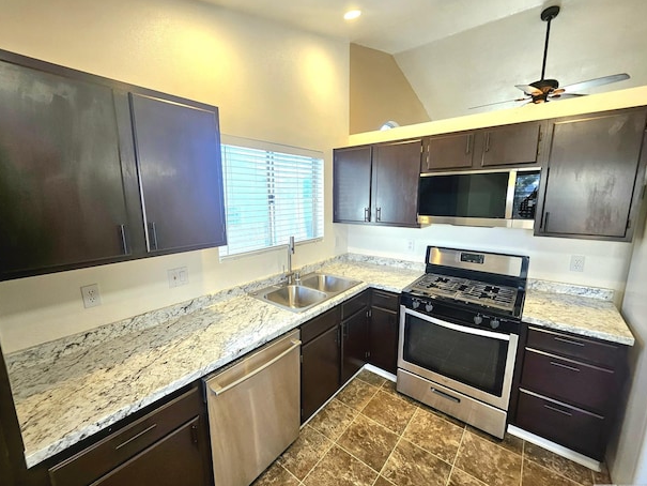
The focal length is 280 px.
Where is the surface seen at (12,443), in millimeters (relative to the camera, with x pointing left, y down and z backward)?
(850, 548, -736)

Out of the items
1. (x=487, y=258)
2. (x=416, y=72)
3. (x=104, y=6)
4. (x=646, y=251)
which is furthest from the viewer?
(x=416, y=72)

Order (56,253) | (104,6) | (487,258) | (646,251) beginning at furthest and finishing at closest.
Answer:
(487,258) → (646,251) → (104,6) → (56,253)

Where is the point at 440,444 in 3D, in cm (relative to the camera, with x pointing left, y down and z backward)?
(-82, 142, -196)

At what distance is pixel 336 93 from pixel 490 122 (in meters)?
1.43

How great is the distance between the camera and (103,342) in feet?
4.83

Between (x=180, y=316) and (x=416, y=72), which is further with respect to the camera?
(x=416, y=72)

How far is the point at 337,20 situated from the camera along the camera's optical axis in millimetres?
2322

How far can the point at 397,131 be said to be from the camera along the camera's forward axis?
8.78 feet

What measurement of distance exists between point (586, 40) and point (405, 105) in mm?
1881

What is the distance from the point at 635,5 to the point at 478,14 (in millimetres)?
1422

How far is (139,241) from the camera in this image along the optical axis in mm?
1281

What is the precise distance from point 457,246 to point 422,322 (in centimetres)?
88

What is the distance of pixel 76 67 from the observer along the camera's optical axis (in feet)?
4.35

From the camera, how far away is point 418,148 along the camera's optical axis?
2413 millimetres

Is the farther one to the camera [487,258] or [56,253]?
[487,258]

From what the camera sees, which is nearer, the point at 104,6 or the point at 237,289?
the point at 104,6

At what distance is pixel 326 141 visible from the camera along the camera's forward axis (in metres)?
2.81

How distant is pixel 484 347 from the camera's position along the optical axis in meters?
1.99

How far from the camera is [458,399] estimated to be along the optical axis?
2.12 metres

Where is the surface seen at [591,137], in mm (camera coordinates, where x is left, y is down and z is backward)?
(-1664, -652, -1783)

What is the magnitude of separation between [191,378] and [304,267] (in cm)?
160

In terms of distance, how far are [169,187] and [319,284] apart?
64.9 inches
